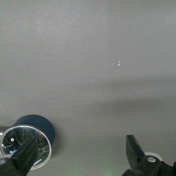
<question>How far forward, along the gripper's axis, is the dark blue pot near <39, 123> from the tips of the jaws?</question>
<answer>roughly 35.4 cm</answer>
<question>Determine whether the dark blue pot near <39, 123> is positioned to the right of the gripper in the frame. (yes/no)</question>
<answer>no</answer>
